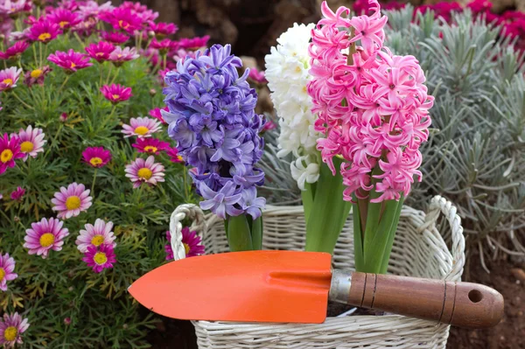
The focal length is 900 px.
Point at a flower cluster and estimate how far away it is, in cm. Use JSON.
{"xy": [217, 130], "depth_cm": 72.9}
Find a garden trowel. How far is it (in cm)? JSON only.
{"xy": [304, 290], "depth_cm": 72.4}
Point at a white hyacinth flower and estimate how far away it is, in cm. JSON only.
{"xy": [294, 101], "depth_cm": 77.3}
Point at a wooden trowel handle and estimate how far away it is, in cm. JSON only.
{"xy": [429, 298], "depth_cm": 69.3}
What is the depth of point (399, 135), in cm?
70.8
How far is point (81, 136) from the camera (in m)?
0.918
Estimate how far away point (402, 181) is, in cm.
72.4
